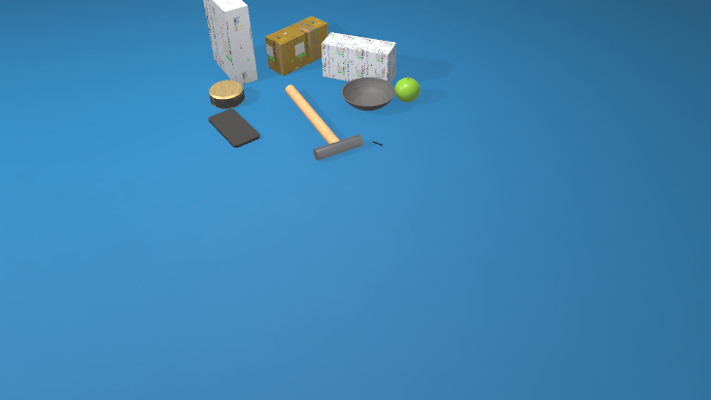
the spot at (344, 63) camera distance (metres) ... 1.50
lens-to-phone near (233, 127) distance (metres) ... 1.38
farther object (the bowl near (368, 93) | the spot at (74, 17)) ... spot at (74, 17)
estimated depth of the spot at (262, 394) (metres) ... 0.89
